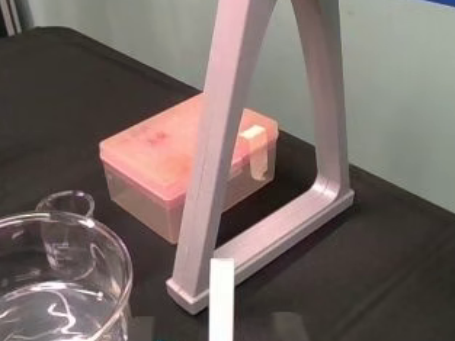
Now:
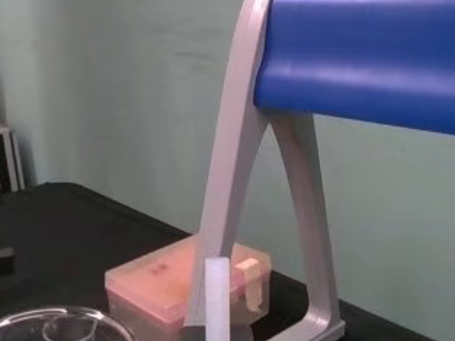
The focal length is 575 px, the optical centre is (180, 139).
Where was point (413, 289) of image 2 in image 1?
[421, 137]
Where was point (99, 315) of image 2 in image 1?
[89, 221]
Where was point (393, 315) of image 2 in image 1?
[397, 161]
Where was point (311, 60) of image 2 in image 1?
out of view
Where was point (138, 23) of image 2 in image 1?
out of view
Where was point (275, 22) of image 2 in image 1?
out of view
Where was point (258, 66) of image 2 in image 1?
out of view
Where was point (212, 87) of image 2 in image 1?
out of view
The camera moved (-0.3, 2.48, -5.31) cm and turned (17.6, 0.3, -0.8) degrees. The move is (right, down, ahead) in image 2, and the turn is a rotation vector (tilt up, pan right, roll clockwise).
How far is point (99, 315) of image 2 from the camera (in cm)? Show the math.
Same point in image 1: (89, 221)
Lens distortion: small
Corrected for the turn = (89, 221) rotated by (-17.6, -0.3, 0.8) degrees = (74, 415)
Disparity in y = 415 - 315 = 100 px
Pixels from centre = 415 - 139 = 276 px
Depth = (focal length × move down - pixels from centre × move ahead) / disparity = (575 × 2.48 - 276 × (-5.31)) / 100 = (1426 - (-1465.56)) / 100 = 2891.56 / 100 = 28.9 cm
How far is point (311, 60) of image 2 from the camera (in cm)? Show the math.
Same point in image 1: out of view, so can't triangulate
Depth ≈ 31.8 cm
